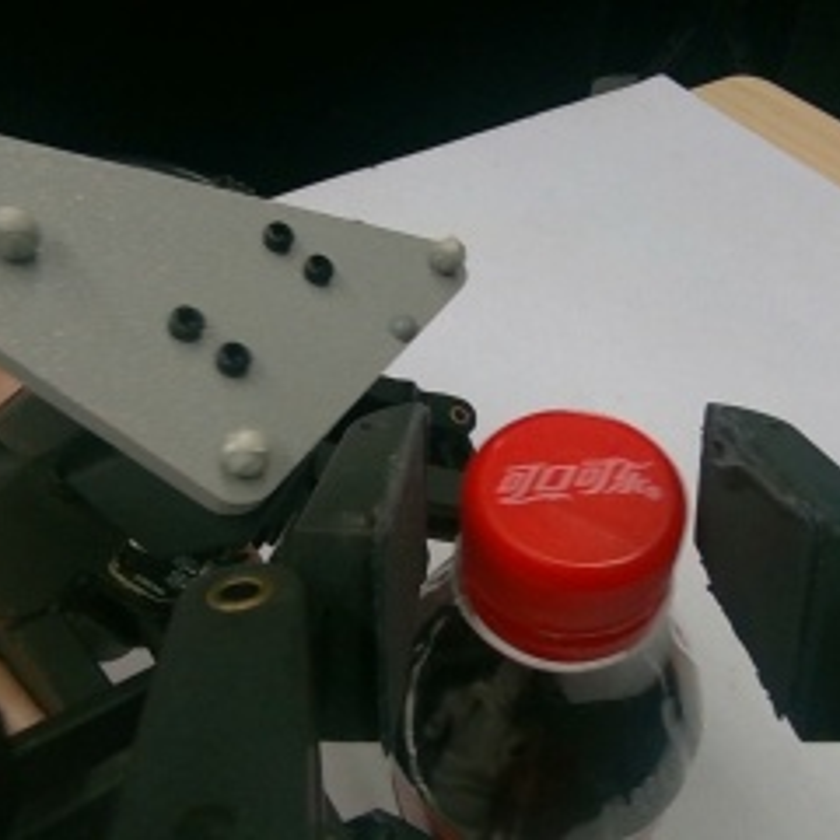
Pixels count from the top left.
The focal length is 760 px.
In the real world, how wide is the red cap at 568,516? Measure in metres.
About 0.026 metres.
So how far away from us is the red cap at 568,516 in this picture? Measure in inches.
Its depth is about 3.6 inches.
